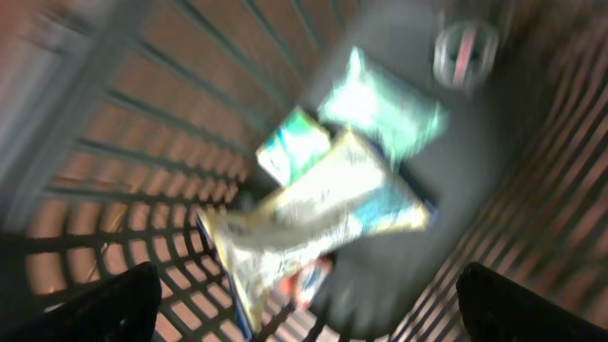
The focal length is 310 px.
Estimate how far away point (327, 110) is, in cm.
37.1
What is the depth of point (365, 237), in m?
0.35
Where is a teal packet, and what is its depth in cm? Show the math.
Location: (372, 104)
Edges: (337, 83), (426, 144)
Size in the image = √((426 − 337)² + (144 − 83)²) = 108 px
Real size ≈ 12.5 cm
Distance from the camera = focal length × real size ÷ size in the image = 310 × 12.5 ÷ 108 = 35.9 cm
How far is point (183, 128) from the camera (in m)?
0.24
